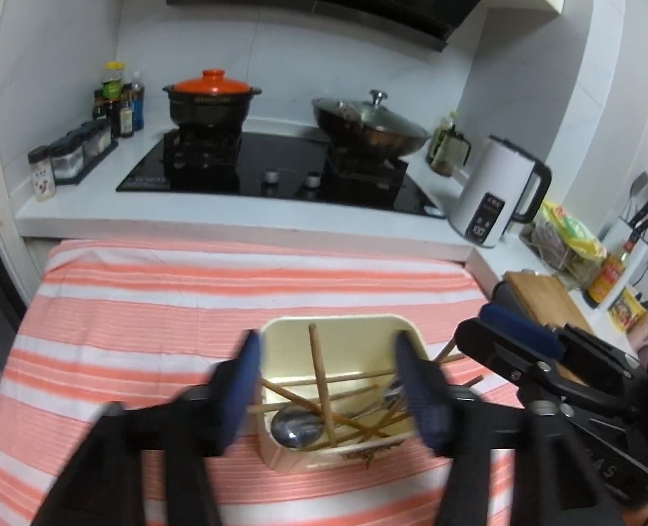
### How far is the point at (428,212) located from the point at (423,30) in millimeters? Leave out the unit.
613

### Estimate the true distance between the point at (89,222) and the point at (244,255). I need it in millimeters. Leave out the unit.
306

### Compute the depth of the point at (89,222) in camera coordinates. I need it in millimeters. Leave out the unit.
398

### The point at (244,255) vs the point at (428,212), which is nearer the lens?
point at (244,255)

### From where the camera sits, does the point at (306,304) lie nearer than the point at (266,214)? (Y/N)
Y

